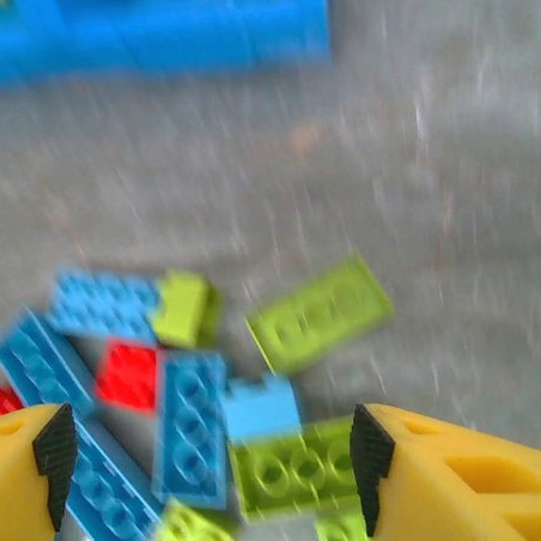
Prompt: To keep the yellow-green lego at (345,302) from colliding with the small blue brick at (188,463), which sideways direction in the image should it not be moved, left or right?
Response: left

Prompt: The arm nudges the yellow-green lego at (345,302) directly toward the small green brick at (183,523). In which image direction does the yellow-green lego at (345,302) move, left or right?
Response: left

